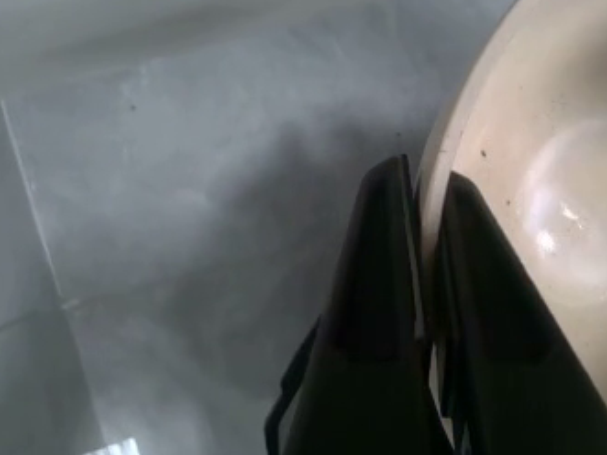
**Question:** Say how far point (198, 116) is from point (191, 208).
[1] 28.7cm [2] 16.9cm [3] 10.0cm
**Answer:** [3]

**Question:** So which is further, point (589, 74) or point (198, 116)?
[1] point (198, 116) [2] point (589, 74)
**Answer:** [1]

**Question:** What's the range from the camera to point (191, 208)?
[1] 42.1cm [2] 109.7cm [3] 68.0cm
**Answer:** [3]

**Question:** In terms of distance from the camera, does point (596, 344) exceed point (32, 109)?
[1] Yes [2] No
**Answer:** [2]

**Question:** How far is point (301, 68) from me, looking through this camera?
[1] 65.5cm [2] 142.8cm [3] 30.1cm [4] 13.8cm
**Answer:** [1]

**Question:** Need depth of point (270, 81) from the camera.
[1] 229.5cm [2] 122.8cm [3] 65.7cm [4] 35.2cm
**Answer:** [3]

